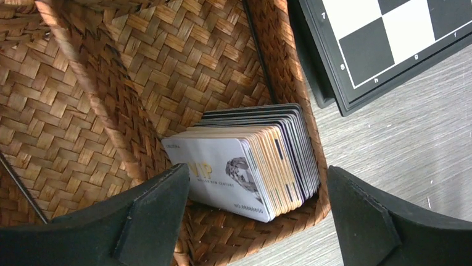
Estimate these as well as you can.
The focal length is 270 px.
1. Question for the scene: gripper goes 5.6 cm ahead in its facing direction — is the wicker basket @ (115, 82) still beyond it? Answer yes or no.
No
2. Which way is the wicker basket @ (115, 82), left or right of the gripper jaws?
left
